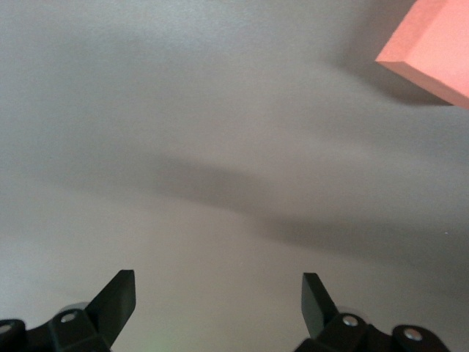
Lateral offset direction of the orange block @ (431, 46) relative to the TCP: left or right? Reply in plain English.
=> Relative to the gripper, the orange block @ (431, 46) is on the right.
